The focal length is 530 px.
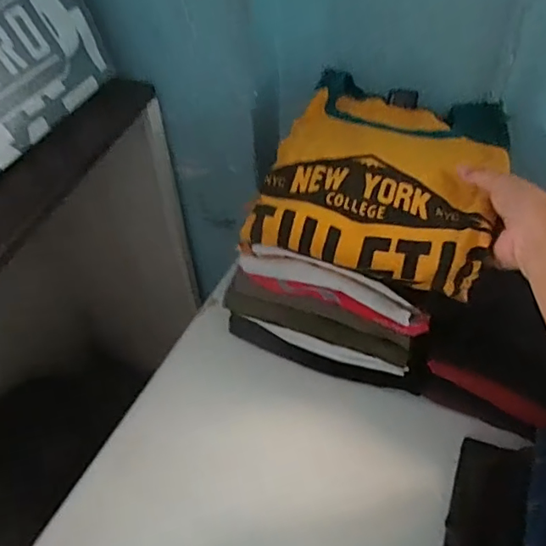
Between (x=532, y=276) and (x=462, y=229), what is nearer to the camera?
(x=532, y=276)

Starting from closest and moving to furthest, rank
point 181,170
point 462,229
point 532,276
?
point 532,276 < point 462,229 < point 181,170

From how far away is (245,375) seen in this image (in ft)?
2.059

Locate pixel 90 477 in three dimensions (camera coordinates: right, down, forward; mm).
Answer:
(-187, 210, 544)

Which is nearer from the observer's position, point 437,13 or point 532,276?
point 532,276

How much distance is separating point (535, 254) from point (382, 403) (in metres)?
0.268

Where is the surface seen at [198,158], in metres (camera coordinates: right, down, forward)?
(-0.103, -0.159, 0.734)

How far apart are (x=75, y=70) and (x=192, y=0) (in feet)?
0.482

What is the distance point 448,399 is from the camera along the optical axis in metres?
0.570

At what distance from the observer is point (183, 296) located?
916 millimetres

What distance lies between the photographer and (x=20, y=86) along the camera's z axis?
533 millimetres

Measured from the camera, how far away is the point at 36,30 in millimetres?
535

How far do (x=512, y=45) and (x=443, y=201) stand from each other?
0.648 ft

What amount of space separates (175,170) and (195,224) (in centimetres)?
9.9

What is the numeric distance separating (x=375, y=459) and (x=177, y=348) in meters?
0.260

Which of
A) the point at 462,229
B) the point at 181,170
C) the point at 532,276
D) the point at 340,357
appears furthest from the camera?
the point at 181,170

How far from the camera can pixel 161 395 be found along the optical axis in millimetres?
608

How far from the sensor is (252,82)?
24.00 inches

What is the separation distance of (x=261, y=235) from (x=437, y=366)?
23.7cm

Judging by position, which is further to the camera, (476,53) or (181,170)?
(181,170)

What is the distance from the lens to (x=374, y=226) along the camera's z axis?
0.446 m

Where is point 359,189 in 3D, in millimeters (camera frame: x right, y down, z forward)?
(77, -74, 469)

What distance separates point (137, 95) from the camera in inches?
24.80
